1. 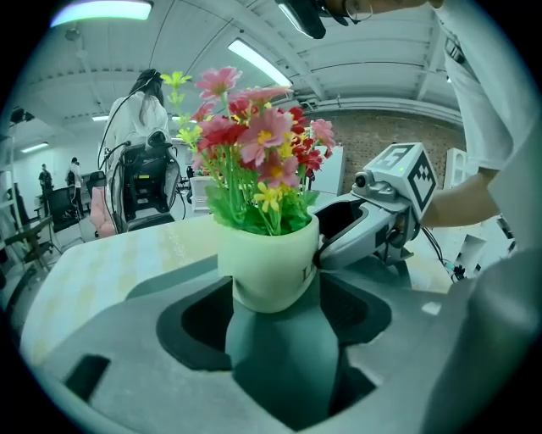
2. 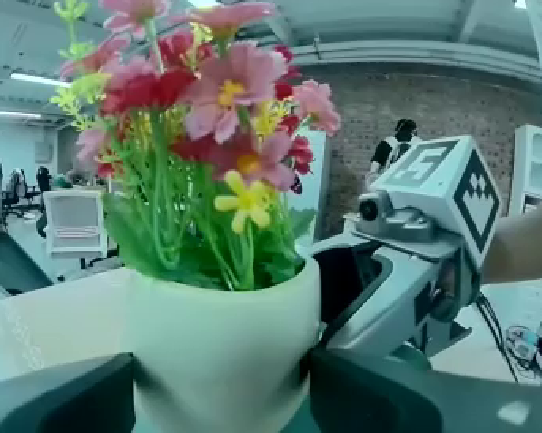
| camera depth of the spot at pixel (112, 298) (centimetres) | 27 |
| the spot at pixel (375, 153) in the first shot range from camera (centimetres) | 203 |
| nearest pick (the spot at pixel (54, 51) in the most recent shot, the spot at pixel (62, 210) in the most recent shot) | spot at pixel (62, 210) in the most recent shot |
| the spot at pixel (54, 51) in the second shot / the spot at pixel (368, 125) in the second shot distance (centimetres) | 454 |
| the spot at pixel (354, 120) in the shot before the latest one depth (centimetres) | 208 |
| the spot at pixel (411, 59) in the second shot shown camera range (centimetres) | 233 |
